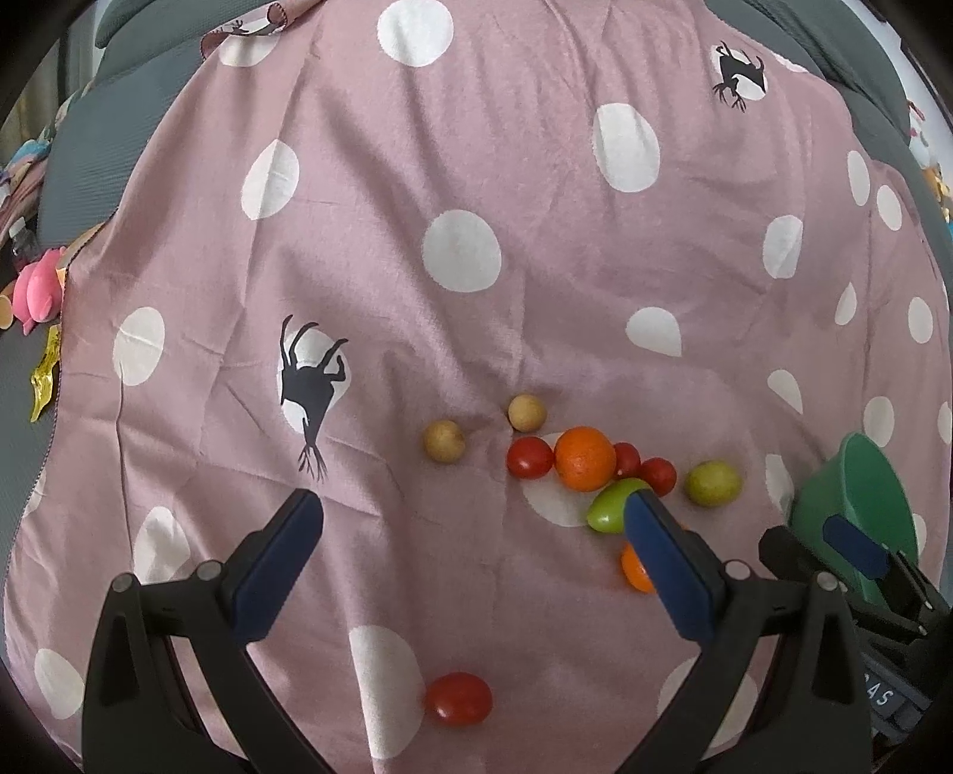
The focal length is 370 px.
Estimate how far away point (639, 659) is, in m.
0.15
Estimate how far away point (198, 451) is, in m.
0.20
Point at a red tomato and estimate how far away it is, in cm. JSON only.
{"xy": [530, 458], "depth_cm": 22.1}
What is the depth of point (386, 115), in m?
0.22
